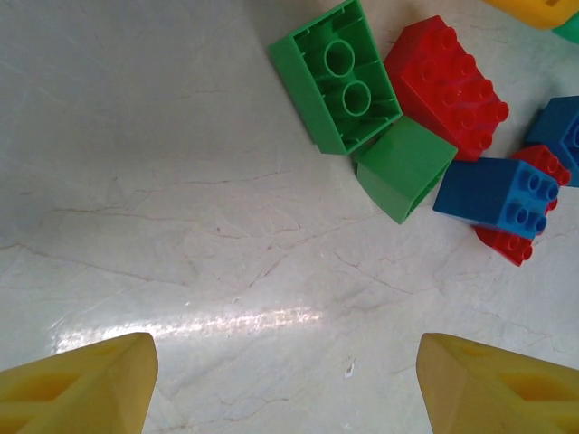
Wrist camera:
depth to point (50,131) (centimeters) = 11.6
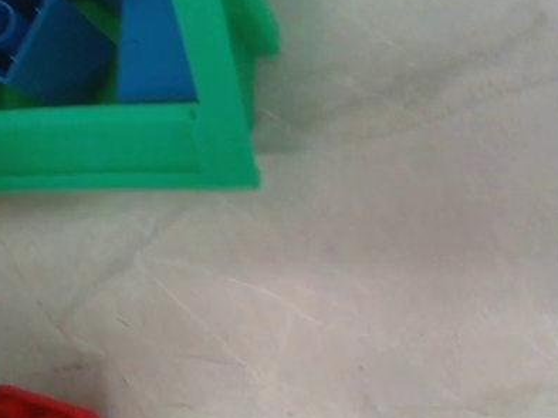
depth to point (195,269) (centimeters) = 19.9
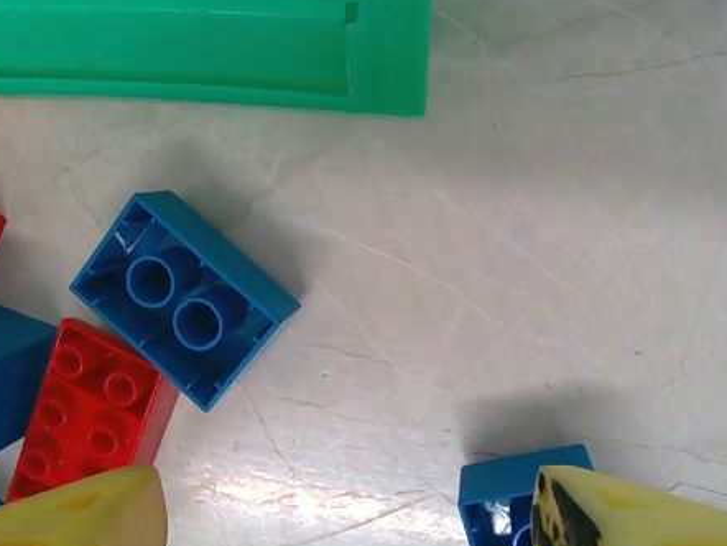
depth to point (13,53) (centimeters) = 13.6
